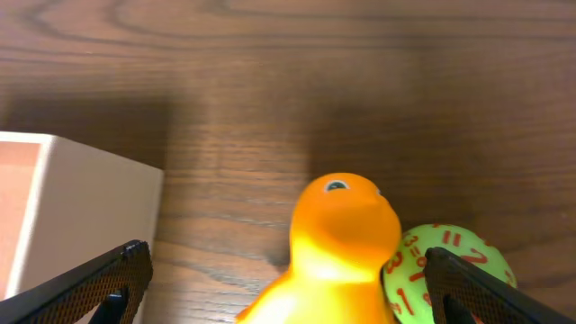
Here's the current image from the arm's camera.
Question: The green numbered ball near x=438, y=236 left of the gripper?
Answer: No

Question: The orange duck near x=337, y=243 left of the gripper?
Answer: No

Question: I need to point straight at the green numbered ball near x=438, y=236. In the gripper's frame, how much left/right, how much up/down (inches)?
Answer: Move the gripper 3.2 in to the right and 1.1 in down.

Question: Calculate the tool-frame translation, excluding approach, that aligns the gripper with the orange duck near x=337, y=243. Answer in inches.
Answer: Aligning the claw with the orange duck near x=337, y=243 in the gripper frame takes 1.0 in to the right and 1.1 in down.

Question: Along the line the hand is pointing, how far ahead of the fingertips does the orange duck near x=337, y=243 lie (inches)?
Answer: Roughly 1.8 in ahead of the tips.

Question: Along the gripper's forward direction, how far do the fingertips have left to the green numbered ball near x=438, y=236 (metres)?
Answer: Roughly 0.052 m ahead of the tips.

